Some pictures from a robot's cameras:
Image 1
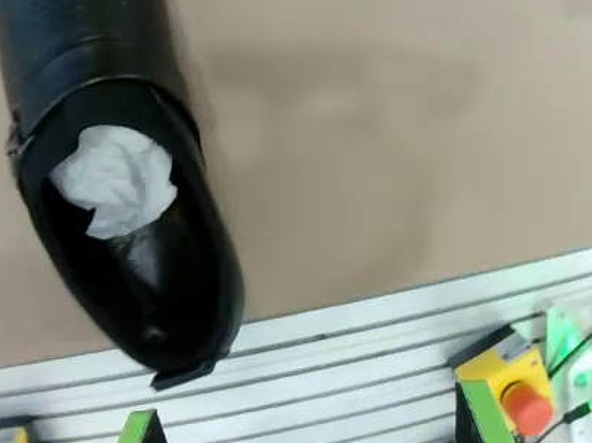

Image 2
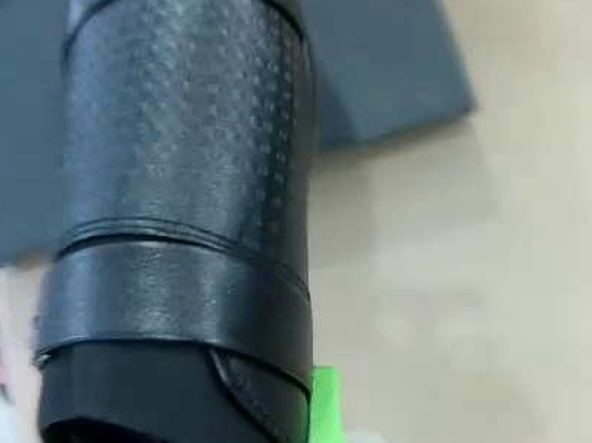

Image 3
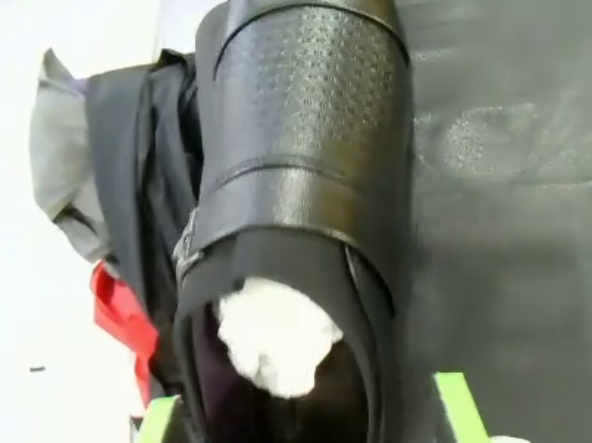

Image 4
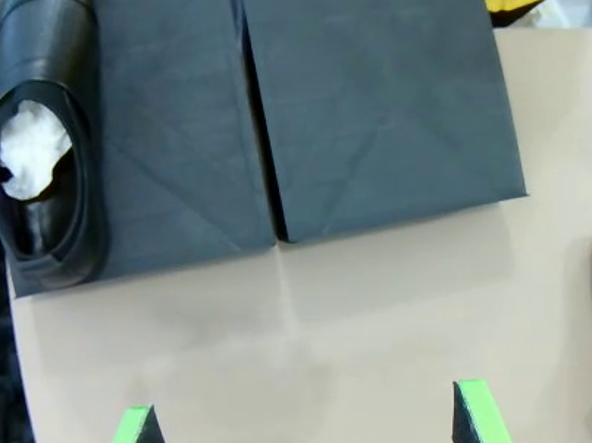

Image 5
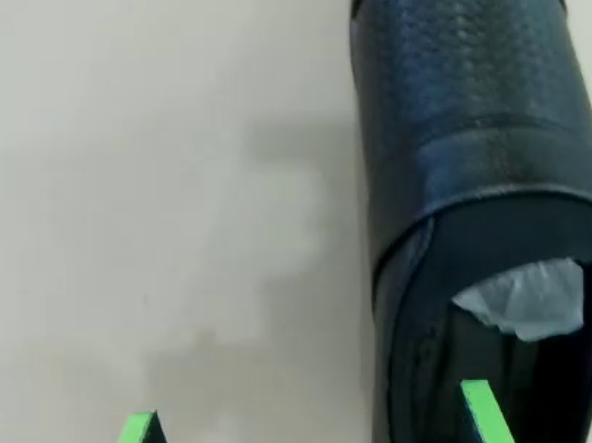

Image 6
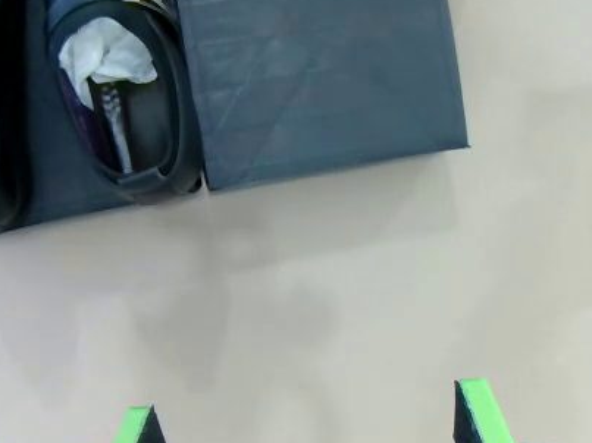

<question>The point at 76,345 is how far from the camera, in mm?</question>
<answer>437 mm.</answer>
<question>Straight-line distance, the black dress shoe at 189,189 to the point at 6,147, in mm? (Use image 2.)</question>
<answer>369 mm.</answer>
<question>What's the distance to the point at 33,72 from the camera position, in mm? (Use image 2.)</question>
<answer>395 mm.</answer>
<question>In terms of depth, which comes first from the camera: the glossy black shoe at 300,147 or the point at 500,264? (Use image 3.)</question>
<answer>The glossy black shoe at 300,147.</answer>
